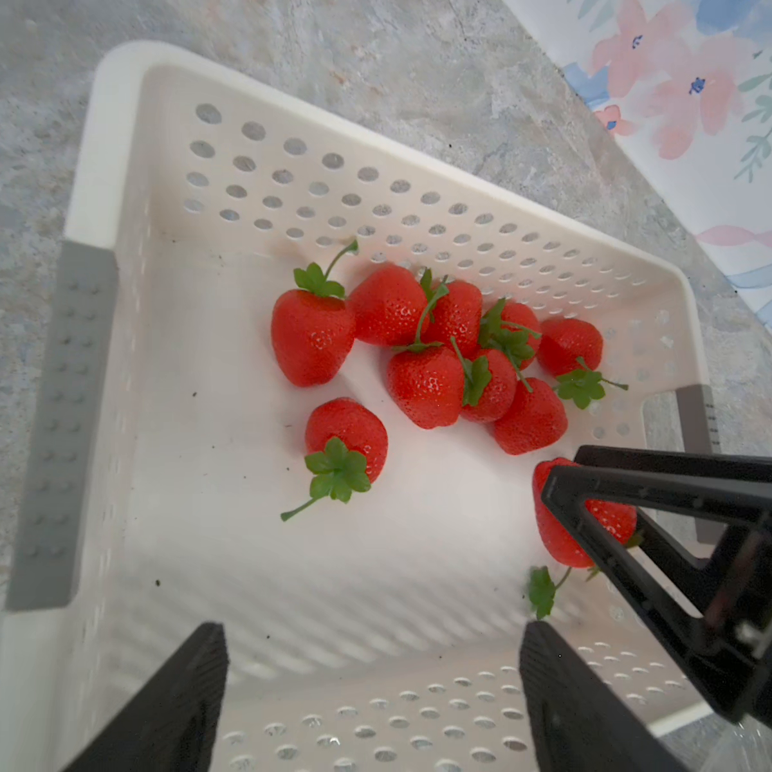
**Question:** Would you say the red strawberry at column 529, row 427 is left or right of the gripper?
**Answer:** Right.

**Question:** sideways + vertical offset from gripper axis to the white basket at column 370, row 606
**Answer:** 0.2 centimetres left, 9.3 centimetres down.

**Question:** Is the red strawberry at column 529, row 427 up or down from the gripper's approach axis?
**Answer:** Down.

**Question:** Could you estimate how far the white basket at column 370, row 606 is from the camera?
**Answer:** 20.9 centimetres.

